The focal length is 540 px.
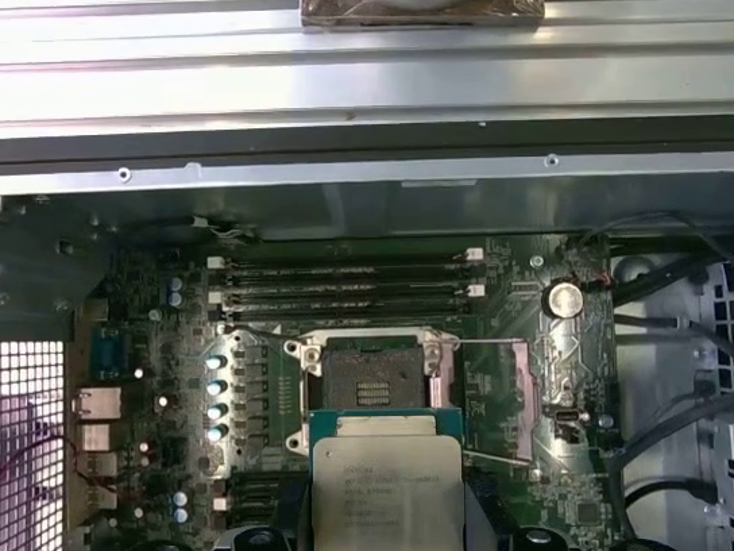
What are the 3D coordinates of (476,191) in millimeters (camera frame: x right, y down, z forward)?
(46, -36, 229)

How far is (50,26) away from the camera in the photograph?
0.347 meters

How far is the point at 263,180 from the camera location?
0.172m

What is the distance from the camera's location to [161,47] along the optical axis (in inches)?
13.65

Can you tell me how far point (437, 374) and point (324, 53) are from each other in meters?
0.216

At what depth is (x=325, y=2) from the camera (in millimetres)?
345

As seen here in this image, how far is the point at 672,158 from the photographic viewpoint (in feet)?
0.569

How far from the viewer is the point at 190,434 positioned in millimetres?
308

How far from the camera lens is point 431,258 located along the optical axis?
1.040 ft

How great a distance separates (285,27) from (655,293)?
289 mm

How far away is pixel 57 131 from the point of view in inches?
13.34

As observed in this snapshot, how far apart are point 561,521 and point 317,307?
187mm

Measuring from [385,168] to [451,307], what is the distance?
157mm

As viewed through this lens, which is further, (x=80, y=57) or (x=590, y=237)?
(x=80, y=57)

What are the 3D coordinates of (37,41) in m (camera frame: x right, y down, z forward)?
(-0.216, -0.153, 0.346)

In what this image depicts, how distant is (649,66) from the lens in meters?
0.349

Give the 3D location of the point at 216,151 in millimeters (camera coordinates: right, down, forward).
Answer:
(-49, -40, 173)

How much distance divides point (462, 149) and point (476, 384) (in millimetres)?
176

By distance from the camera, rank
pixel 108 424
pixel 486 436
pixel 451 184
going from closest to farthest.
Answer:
1. pixel 451 184
2. pixel 108 424
3. pixel 486 436

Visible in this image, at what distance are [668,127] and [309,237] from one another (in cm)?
19.6

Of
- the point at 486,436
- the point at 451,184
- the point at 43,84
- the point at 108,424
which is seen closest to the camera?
the point at 451,184

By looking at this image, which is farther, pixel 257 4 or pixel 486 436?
pixel 257 4

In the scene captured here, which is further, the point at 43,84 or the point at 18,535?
the point at 43,84
